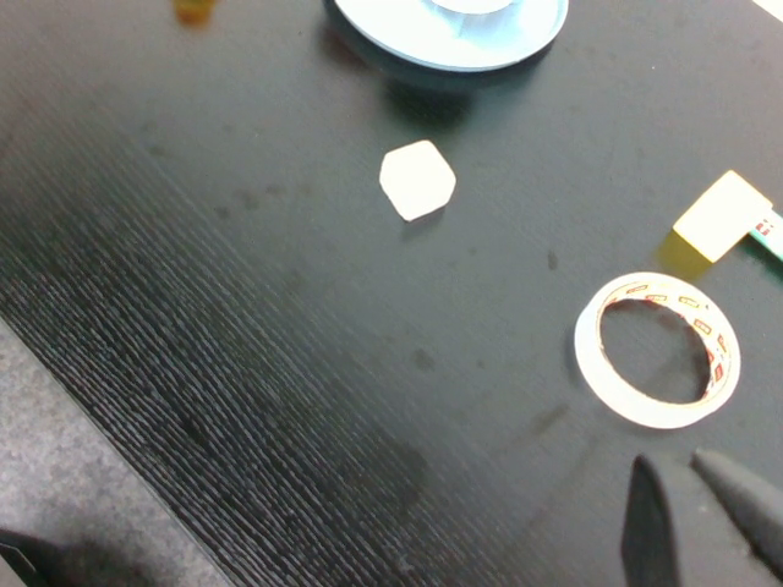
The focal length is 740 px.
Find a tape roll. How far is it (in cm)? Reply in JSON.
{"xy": [657, 350], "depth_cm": 44.9}
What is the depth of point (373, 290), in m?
0.434
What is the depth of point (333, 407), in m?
0.397
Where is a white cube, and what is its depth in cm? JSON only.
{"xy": [416, 180], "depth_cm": 45.4}
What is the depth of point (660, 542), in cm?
9.7
